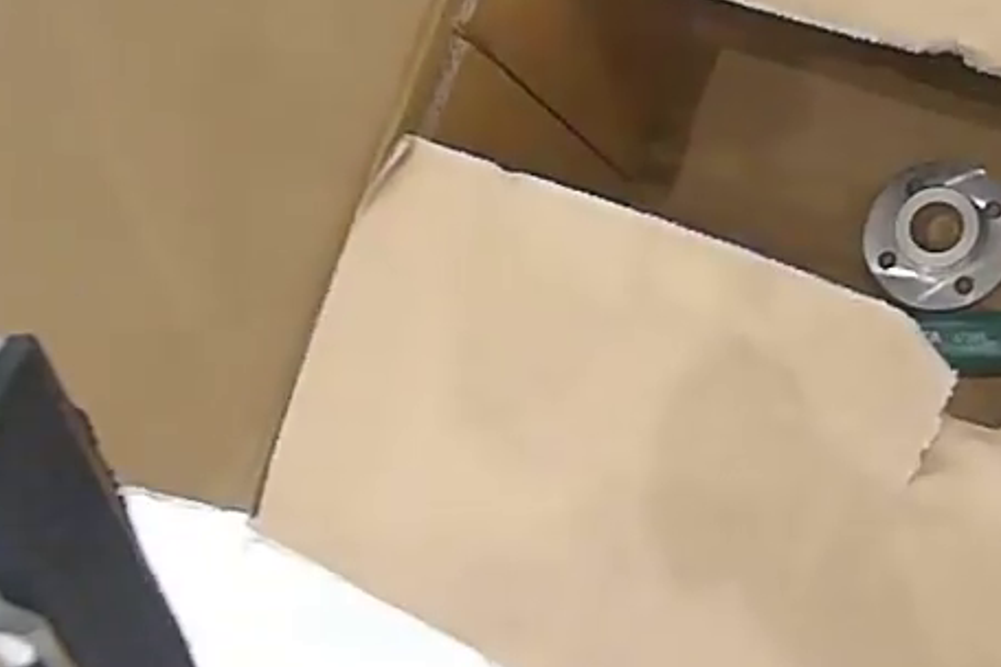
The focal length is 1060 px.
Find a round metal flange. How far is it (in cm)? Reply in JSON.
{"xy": [945, 231], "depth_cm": 39.4}
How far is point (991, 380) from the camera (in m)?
0.385
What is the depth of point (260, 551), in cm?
48.4
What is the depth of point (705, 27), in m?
0.422
